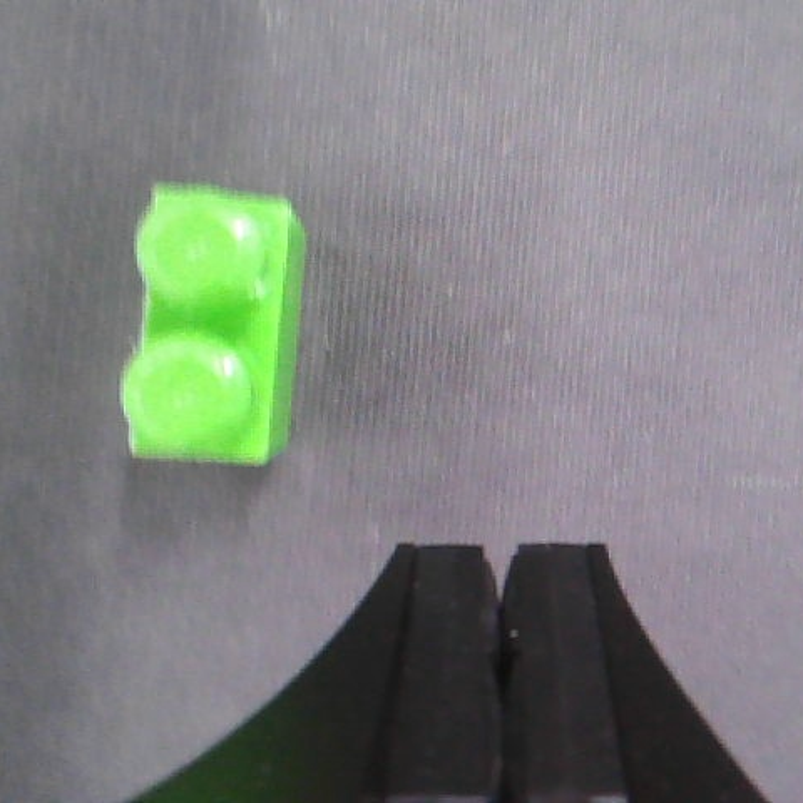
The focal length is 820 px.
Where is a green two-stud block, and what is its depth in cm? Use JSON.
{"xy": [213, 327], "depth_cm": 19.5}
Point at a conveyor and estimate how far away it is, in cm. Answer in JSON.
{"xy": [723, 251], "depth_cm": 24.3}
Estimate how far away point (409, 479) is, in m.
0.24
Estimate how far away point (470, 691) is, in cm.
7.7
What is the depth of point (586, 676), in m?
0.08
